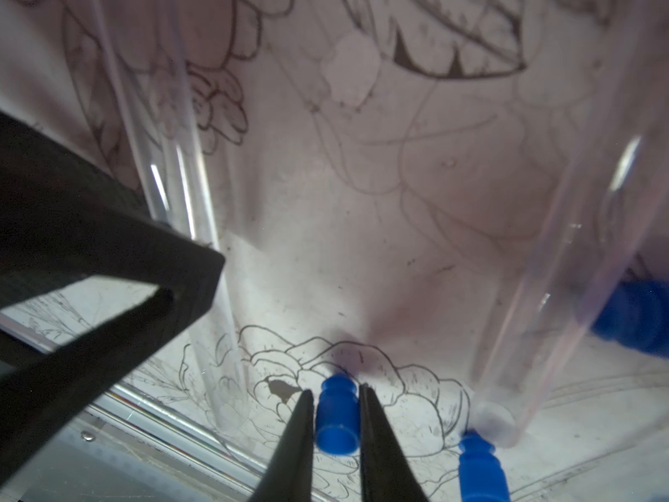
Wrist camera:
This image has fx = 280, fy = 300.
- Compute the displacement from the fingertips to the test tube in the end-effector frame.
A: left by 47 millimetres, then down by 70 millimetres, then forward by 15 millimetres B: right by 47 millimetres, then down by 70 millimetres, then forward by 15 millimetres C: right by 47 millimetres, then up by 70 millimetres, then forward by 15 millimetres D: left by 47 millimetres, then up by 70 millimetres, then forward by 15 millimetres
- D
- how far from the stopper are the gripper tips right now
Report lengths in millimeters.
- 6 millimetres.
